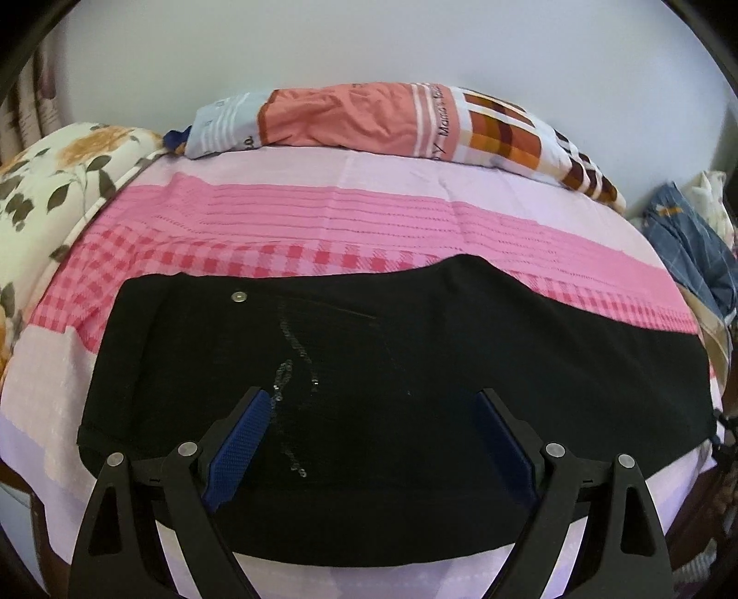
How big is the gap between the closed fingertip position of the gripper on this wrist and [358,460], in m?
0.056

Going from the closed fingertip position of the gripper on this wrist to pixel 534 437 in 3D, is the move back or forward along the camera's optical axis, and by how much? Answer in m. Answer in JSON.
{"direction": "back", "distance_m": 0.054}

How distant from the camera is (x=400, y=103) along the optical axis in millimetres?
408

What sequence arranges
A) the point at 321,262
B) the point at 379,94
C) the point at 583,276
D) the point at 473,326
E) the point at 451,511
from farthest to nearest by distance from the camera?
the point at 379,94 > the point at 583,276 > the point at 321,262 > the point at 473,326 > the point at 451,511

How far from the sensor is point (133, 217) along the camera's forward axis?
27.2 cm

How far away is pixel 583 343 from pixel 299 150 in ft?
1.652

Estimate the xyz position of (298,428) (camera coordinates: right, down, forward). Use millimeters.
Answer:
(-41, 68, 151)

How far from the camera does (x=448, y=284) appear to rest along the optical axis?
0.235 m

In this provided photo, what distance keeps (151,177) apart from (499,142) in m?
0.636

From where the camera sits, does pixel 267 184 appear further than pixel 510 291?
Yes

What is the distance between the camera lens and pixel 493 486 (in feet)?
0.485

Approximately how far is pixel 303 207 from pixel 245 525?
1.056 ft

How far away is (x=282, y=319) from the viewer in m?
0.183

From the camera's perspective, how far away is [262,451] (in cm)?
13.9

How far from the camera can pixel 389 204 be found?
1.122 ft

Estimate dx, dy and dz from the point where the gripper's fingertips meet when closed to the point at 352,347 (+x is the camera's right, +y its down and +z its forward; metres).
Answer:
(-0.011, -0.011, 0.056)

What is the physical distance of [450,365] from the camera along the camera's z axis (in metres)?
0.196

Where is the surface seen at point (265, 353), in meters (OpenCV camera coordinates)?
(-0.065, 0.027, 0.168)

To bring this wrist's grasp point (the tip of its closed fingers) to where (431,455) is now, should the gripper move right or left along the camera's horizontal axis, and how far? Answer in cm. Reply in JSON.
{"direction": "right", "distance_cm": 3.9}

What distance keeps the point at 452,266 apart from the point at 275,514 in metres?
0.233

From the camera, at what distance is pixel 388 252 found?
0.268 m

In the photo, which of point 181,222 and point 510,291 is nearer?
point 510,291

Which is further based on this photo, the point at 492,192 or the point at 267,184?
the point at 492,192

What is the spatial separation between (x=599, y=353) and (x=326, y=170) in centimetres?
43.2

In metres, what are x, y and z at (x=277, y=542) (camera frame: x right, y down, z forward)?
(-0.049, 0.124, 0.109)

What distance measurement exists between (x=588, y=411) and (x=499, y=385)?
0.336 ft

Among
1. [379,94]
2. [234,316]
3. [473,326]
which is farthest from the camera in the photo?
[379,94]
